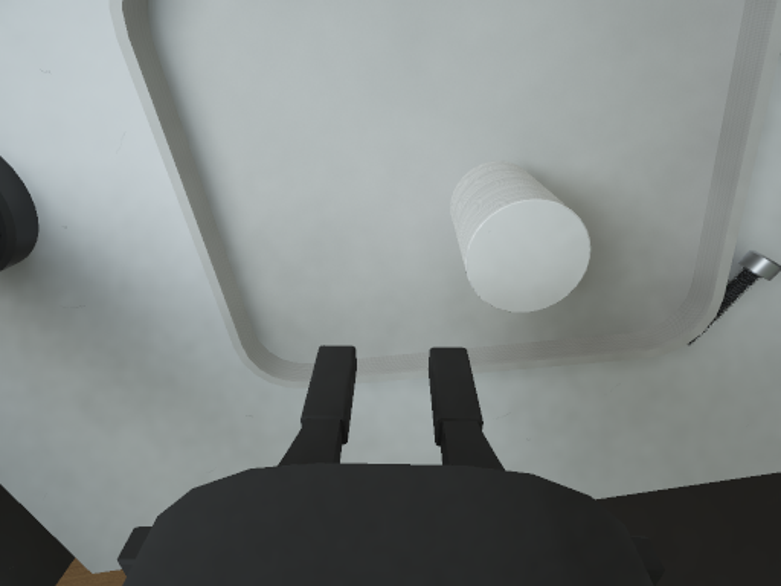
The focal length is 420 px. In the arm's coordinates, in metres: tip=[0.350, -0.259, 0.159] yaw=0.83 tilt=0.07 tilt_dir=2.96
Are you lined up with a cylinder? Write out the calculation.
Cylinder: pixel (517, 238)
Where the gripper would land: (403, 207)
Error right in the image ≈ 0.046 m
Error up in the image ≈ 0.012 m, ignoring height (the point only appears below the landing spot because of the viewpoint)
Image right, in the arm's axes = (cos(yaw), sin(yaw)) = (cos(0.83), sin(0.83)) = (0.675, 0.738)
Image up, in the arm's axes = (-sin(yaw), cos(yaw)) = (-0.738, 0.675)
Move = error right × image right + error up × image up = 0.046 × (0.675, 0.738) + 0.012 × (-0.738, 0.675) = (0.022, 0.042) m
Goal = tip + move = (0.350, -0.259) + (0.022, 0.042) = (0.372, -0.217) m
Length of the move = √(0.022² + 0.042²) = 0.047 m
Lined up (within 0.02 m)? 0.047 ≥ 0.02, so no
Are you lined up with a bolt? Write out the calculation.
Bolt: pixel (745, 278)
Where the gripper would land: (403, 207)
Error right in the image ≈ 0.200 m
Error up in the image ≈ -0.034 m
Image right, in the arm's axes = (cos(yaw), sin(yaw)) = (cos(0.83), sin(0.83)) = (0.675, 0.738)
Image up, in the arm's axes = (-sin(yaw), cos(yaw)) = (-0.738, 0.675)
Move = error right × image right + error up × image up = 0.200 × (0.675, 0.738) + (-0.034) × (-0.738, 0.675) = (0.160, 0.125) m
Goal = tip + move = (0.350, -0.259) + (0.160, 0.125) = (0.510, -0.134) m
Length of the move = √(0.160² + 0.125²) = 0.203 m
Lined up (within 0.02 m)? 0.203 ≥ 0.02, so no
